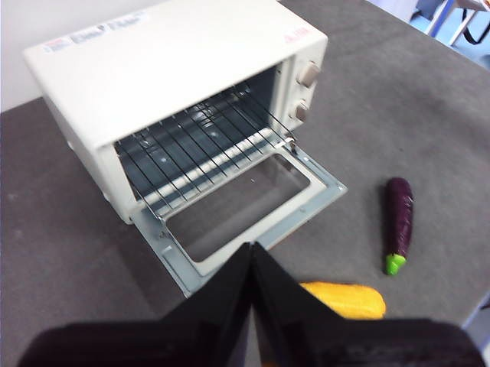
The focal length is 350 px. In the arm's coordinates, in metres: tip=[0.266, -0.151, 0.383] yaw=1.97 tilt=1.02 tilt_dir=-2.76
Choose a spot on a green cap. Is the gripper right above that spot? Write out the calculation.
Green cap: at (395, 260)
Spot straight below the gripper: below the picture
Gap right in the picture ~ 0.217 m
Gap up in the picture ~ 0.169 m
Picture right, in the arm's axes = (cos(yaw), sin(yaw)) = (cos(1.97), sin(1.97)) = (-0.389, 0.921)
Picture up, in the arm's axes = (-sin(yaw), cos(yaw)) = (-0.921, -0.389)
Move = gap right * picture right + gap up * picture up = 0.217 * (-0.389, 0.921) + 0.169 * (-0.921, -0.389) = (-0.240, 0.134) m
Goal = tip + move = (0.266, -0.151) + (-0.240, 0.134) = (0.026, -0.017) m
Distance to move = sqrt((-0.240)**2 + 0.134**2) = 0.275 m
Lined up (within 0.02 m)? 0.275 >= 0.02, so no
